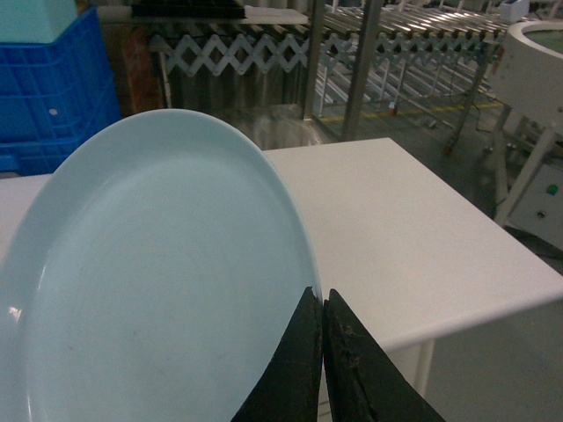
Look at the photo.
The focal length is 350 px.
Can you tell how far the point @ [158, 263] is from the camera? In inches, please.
Roughly 6.2 inches.

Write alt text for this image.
A wrist-camera view of a pale rounded object and a black gripper tip by a white table in an industrial-looking space.

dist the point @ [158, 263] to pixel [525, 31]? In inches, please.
My estimate is 88.9 inches.

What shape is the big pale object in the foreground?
Oval, with a smooth outline

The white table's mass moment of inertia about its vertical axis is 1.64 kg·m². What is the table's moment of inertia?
The white table's moment of inertia about its vertical axis is 1.64 kg·m².

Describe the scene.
A large pale, smooth object and a dark pointed gripper part fill the foreground, in front of a white table. Behind the table are a blue container, a dark criss-cross lattice and a rack of metal rollers on a grey floor.

